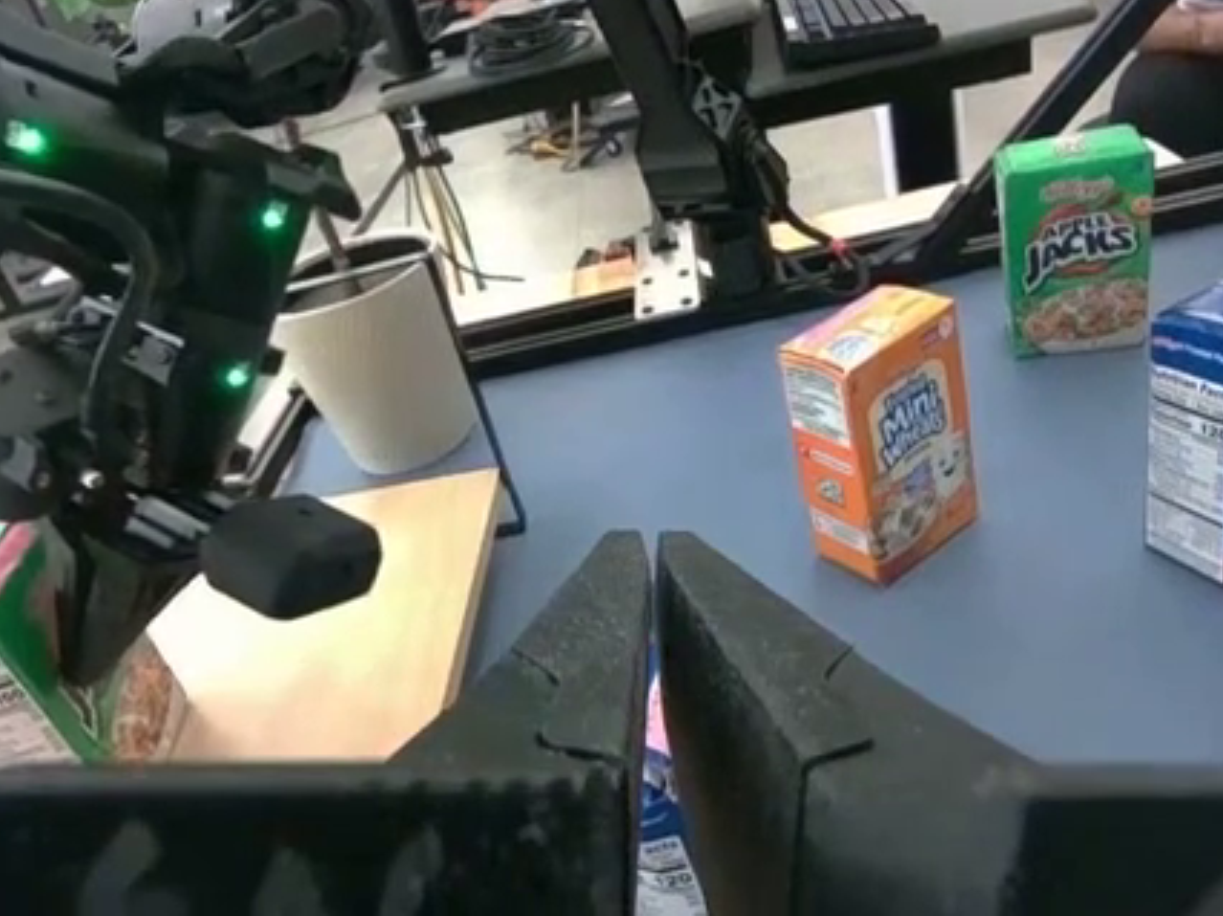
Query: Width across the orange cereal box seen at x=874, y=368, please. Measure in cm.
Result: About 8.2 centimeters
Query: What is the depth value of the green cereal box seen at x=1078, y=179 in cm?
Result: About 50.0 centimeters
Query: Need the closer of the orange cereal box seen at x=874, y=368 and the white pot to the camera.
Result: The orange cereal box
